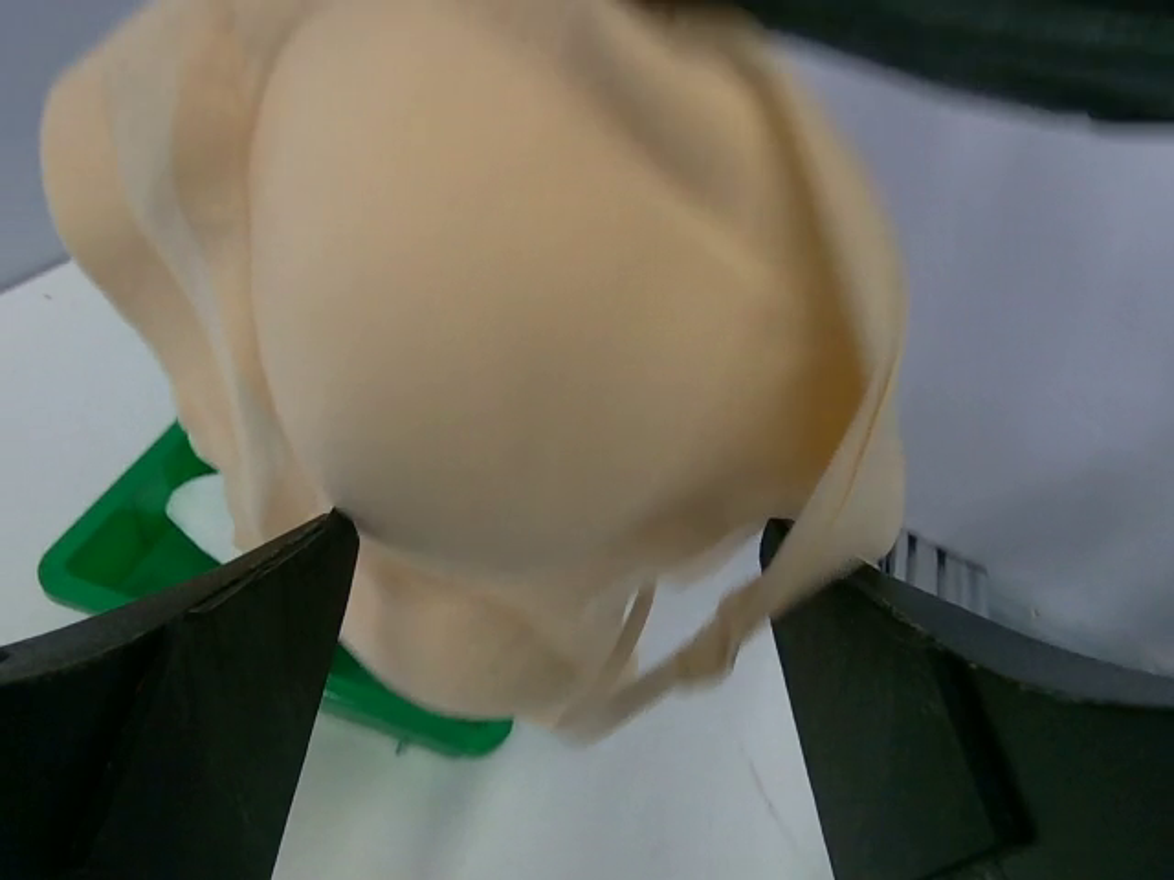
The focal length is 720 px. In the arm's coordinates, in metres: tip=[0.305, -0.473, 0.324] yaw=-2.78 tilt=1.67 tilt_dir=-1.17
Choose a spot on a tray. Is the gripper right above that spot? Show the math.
Tray: pixel (110, 550)
Going straight down, the gripper lands: below the image
Error right in the image ≈ -0.183 m
Error up in the image ≈ 0.137 m
Image right, in the arm's axes = (cos(yaw), sin(yaw)) = (cos(-2.78), sin(-2.78)) = (-0.935, -0.354)
Image up, in the arm's axes = (-sin(yaw), cos(yaw)) = (0.354, -0.935)
Move = error right × image right + error up × image up = -0.183 × (-0.935, -0.354) + 0.137 × (0.354, -0.935) = (0.220, -0.063) m
Goal = tip + move = (0.305, -0.473) + (0.220, -0.063) = (0.525, -0.536) m
Distance to move = √(0.220² + (-0.063)²) = 0.229 m
Lined up (within 0.02 m)? 0.229 ≥ 0.02, so no
